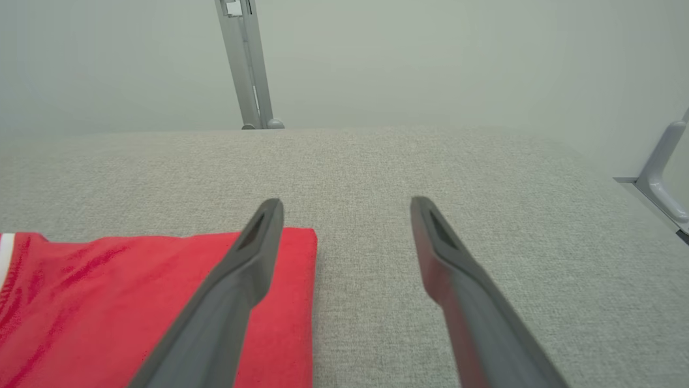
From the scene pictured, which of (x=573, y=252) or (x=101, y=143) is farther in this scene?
(x=101, y=143)

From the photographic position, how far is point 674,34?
0.603 meters

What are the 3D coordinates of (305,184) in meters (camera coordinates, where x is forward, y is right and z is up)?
(0.313, -0.039, 0.009)

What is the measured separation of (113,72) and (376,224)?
666 millimetres

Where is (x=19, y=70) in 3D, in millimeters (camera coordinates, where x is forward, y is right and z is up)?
(602, -675, 255)

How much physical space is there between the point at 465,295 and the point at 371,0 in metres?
0.607

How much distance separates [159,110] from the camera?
678 mm

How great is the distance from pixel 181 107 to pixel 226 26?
8.40 inches

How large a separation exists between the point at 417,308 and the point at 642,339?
141 millimetres

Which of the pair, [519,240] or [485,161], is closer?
[519,240]

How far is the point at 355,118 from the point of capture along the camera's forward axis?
0.716 metres

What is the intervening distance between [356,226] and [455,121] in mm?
538

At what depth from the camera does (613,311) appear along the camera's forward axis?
215mm

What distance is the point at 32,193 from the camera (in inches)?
12.13

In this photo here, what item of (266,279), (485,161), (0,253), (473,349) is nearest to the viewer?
(473,349)

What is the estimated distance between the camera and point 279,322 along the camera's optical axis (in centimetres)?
17.4

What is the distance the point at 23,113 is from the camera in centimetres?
66.6

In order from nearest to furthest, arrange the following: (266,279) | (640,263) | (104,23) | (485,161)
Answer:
(266,279) → (640,263) → (485,161) → (104,23)

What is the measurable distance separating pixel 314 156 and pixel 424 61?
40.0 centimetres

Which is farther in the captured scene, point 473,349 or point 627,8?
point 627,8

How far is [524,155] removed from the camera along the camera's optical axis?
366 mm

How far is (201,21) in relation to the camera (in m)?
0.567

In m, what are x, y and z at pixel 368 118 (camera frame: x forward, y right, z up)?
(0.714, 0.054, 0.169)
